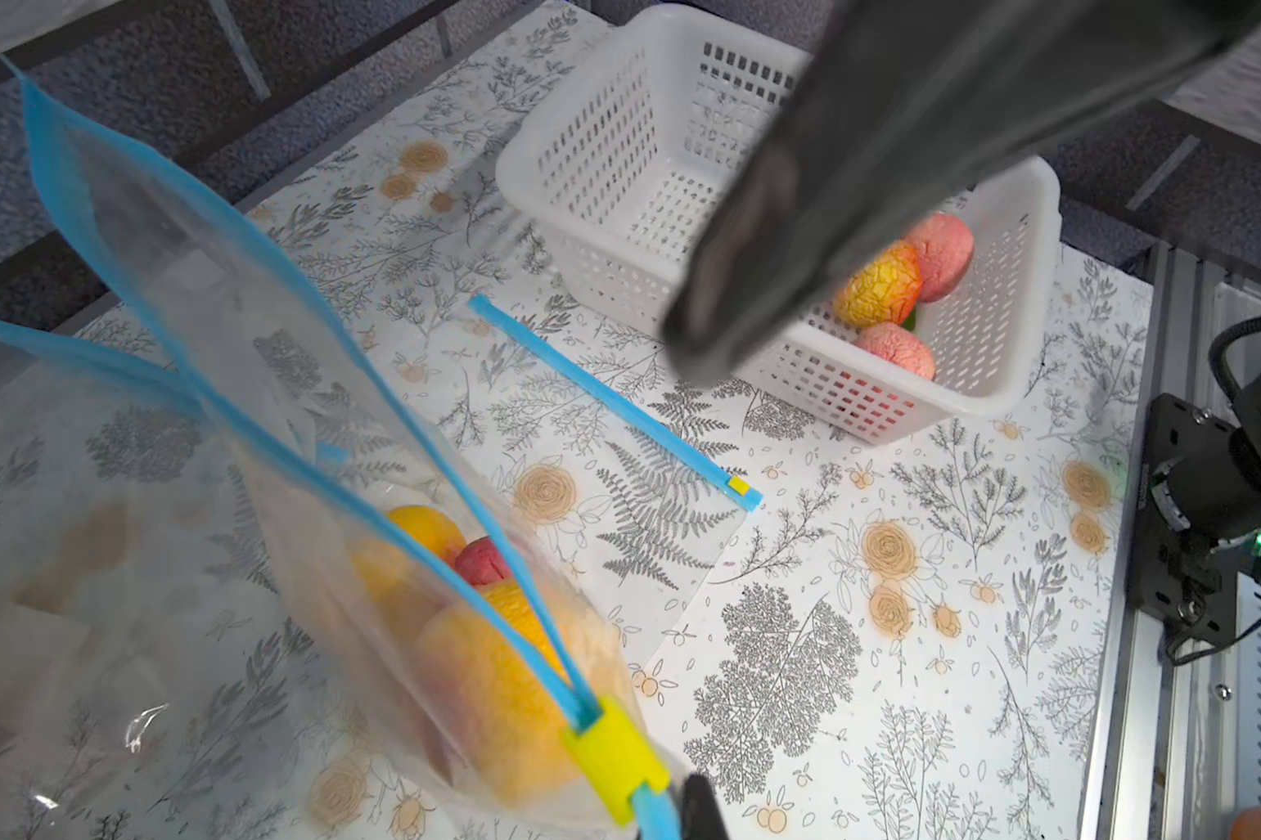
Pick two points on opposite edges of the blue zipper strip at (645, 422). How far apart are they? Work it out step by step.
True span ≈ 26.3 cm
Endpoints: (473, 297), (758, 505)
Span in the image = sqrt((758 - 473)^2 + (505 - 297)^2) = 353 px
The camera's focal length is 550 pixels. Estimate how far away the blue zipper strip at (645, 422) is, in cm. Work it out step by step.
Distance = focal length * true span / span in the image = 550 * 26.3 / 353 = 41.0 cm
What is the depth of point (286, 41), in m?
0.45
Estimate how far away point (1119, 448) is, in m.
0.44
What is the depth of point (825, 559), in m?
0.37
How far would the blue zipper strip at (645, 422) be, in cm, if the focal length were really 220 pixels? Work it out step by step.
Distance = focal length * true span / span in the image = 220 * 26.3 / 353 = 16.4 cm
